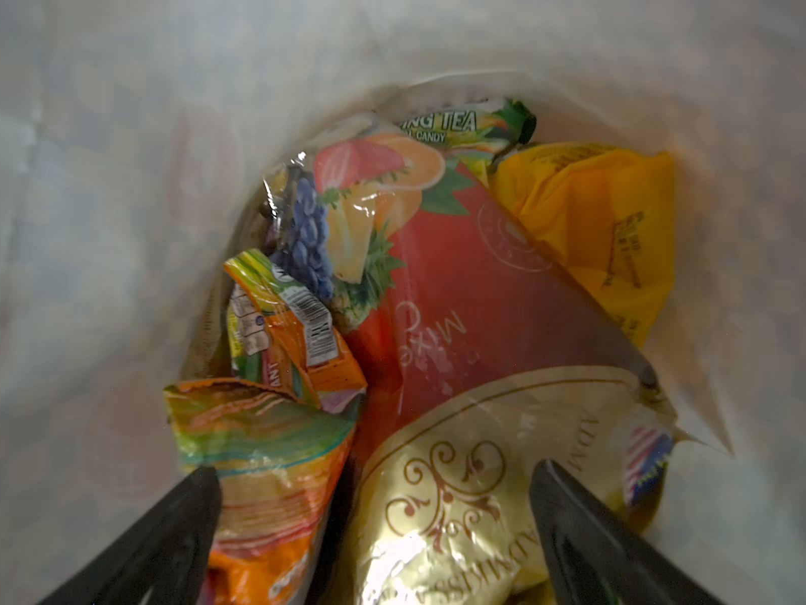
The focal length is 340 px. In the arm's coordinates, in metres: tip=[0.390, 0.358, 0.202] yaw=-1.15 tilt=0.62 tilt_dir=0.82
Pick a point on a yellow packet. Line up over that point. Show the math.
Yellow packet: pixel (596, 220)
Going straight down, the gripper lands at: (390, 462)
Error right in the picture ~ 0.080 m
Error up in the picture ~ 0.086 m
Picture right, in the arm's axes = (cos(yaw), sin(yaw)) = (cos(-1.15), sin(-1.15)) = (0.408, -0.913)
Picture up, in the arm's axes = (-sin(yaw), cos(yaw)) = (0.913, 0.408)
Move = error right * picture right + error up * picture up = 0.080 * (0.408, -0.913) + 0.086 * (0.913, 0.408) = (0.111, -0.038) m
Goal = tip + move = (0.390, 0.358) + (0.111, -0.038) = (0.501, 0.320) m
Distance to move = sqrt(0.111**2 + (-0.038)**2) = 0.117 m
Lined up to begin with (within 0.02 m)? 0.117 >= 0.02, so no
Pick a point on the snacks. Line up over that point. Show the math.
Snacks: pixel (426, 340)
Going straight down, the gripper lands at: (390, 462)
Error right in the picture ~ 0.011 m
Error up in the picture ~ 0.037 m
Picture right, in the arm's axes = (cos(yaw), sin(yaw)) = (cos(-1.15), sin(-1.15)) = (0.408, -0.913)
Picture up, in the arm's axes = (-sin(yaw), cos(yaw)) = (0.913, 0.408)
Move = error right * picture right + error up * picture up = 0.011 * (0.408, -0.913) + 0.037 * (0.913, 0.408) = (0.038, 0.005) m
Goal = tip + move = (0.390, 0.358) + (0.038, 0.005) = (0.428, 0.363) m
Distance to move = sqrt(0.038**2 + 0.005**2) = 0.038 m
Lined up to begin with (within 0.02 m)? 0.038 >= 0.02, so no
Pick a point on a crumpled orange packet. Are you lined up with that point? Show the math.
Crumpled orange packet: pixel (259, 449)
Going straight down, the gripper lands at: (390, 462)
Error right in the picture ~ -0.037 m
Error up in the picture ~ 0.006 m
Picture right, in the arm's axes = (cos(yaw), sin(yaw)) = (cos(-1.15), sin(-1.15)) = (0.408, -0.913)
Picture up, in the arm's axes = (-sin(yaw), cos(yaw)) = (0.913, 0.408)
Move = error right * picture right + error up * picture up = -0.037 * (0.408, -0.913) + 0.006 * (0.913, 0.408) = (-0.010, 0.036) m
Goal = tip + move = (0.390, 0.358) + (-0.010, 0.036) = (0.380, 0.394) m
Distance to move = sqrt((-0.010)**2 + 0.036**2) = 0.037 m
Lined up (within 0.02 m)? 0.037 >= 0.02, so no
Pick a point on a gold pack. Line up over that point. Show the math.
Gold pack: pixel (453, 498)
Going straight down, the gripper lands at: (390, 462)
Error right in the picture ~ 0.020 m
Error up in the picture ~ -0.008 m
Picture right, in the arm's axes = (cos(yaw), sin(yaw)) = (cos(-1.15), sin(-1.15)) = (0.408, -0.913)
Picture up, in the arm's axes = (-sin(yaw), cos(yaw)) = (0.913, 0.408)
Move = error right * picture right + error up * picture up = 0.020 * (0.408, -0.913) + (-0.008) * (0.913, 0.408) = (0.001, -0.022) m
Goal = tip + move = (0.390, 0.358) + (0.001, -0.022) = (0.391, 0.336) m
Distance to move = sqrt(0.001**2 + (-0.022)**2) = 0.022 m
Lined up to begin with (within 0.02 m)? 0.022 >= 0.02, so no
